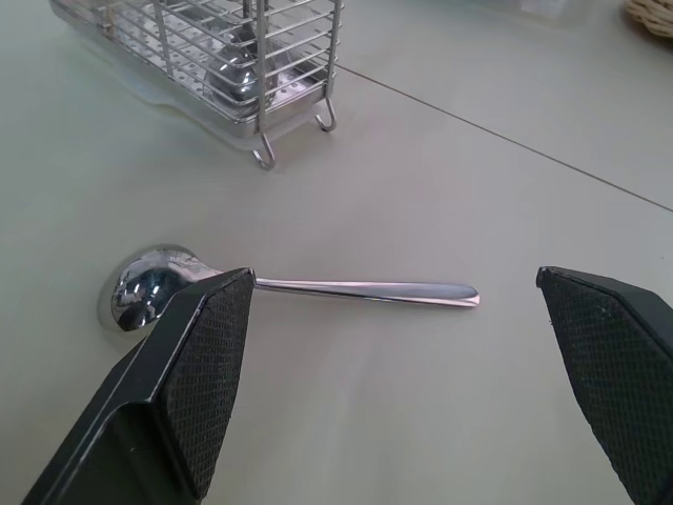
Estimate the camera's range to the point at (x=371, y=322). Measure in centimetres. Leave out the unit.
18.0
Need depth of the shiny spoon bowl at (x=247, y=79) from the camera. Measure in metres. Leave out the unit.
0.226
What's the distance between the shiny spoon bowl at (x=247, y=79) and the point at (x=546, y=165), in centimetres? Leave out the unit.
19.7
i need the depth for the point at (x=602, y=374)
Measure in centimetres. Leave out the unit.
7.7
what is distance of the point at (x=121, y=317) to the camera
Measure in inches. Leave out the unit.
6.6
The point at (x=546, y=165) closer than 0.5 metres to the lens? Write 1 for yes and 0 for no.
1
